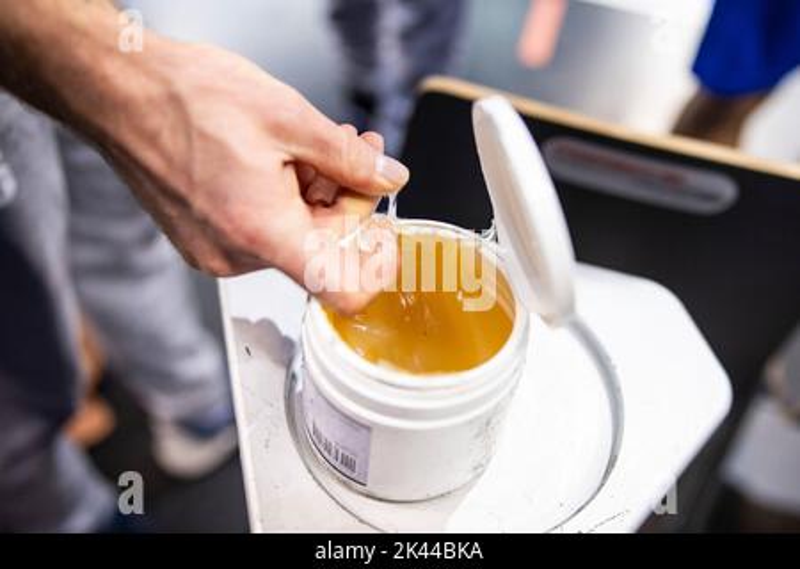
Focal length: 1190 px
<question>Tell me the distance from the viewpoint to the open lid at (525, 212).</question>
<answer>0.530 metres</answer>
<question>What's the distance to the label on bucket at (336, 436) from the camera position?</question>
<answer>0.580 metres</answer>
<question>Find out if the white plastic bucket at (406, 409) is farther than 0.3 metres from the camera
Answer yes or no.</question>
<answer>yes</answer>
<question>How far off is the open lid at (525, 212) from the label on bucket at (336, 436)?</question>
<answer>0.146 metres</answer>
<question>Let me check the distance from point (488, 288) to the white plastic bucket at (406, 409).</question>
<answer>0.078 metres</answer>
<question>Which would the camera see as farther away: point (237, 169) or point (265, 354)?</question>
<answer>point (265, 354)</answer>
